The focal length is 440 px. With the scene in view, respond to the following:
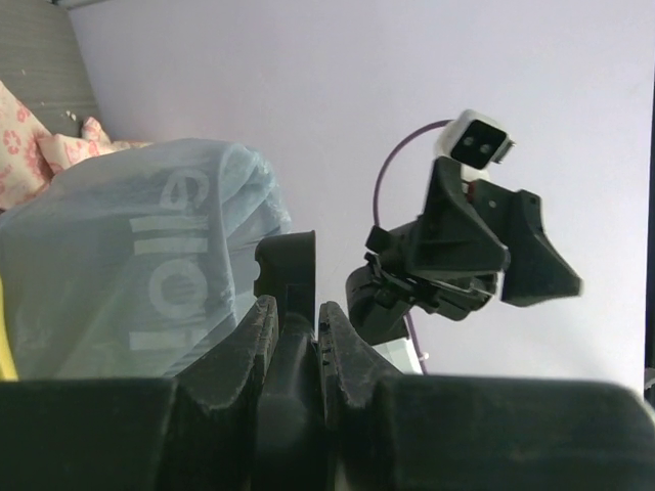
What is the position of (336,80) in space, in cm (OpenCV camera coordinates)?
(1.4, -28.1, 75.5)

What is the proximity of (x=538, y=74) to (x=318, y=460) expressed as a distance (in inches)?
33.12

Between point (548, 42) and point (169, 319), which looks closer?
point (169, 319)

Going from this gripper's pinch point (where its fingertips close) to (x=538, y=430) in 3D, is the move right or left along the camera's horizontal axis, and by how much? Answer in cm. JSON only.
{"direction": "right", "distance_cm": 2.7}

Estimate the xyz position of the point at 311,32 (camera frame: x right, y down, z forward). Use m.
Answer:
(-0.027, -0.352, 0.729)

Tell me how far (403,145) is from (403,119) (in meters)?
0.046

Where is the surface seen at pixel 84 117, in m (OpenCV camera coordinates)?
(-0.391, -0.206, 0.685)

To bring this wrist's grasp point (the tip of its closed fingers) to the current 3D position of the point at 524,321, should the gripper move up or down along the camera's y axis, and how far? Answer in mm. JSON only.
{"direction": "down", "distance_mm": 137}

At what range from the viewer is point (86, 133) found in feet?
2.139

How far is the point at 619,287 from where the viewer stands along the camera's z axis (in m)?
0.903

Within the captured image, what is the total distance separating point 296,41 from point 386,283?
1.563 feet

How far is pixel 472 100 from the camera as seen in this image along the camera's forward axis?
774 millimetres

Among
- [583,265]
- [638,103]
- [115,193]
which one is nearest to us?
[115,193]

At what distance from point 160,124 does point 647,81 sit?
83.8 centimetres

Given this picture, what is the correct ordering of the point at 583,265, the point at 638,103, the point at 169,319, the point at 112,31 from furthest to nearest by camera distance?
the point at 583,265
the point at 638,103
the point at 112,31
the point at 169,319

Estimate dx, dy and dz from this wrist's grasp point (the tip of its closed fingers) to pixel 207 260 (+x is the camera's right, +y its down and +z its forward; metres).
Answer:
(-0.070, -0.009, 0.146)

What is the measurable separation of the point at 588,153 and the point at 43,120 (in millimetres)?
883

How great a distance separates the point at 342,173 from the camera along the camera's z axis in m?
0.809

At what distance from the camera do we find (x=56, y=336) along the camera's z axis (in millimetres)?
301

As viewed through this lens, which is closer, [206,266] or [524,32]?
[206,266]

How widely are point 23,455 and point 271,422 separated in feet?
0.149

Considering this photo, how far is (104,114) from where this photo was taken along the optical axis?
75.7 centimetres

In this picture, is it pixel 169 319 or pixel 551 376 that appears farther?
pixel 551 376

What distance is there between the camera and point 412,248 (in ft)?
1.168

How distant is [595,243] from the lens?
870 millimetres

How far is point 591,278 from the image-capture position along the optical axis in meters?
0.894

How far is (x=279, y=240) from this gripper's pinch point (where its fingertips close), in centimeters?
4.6
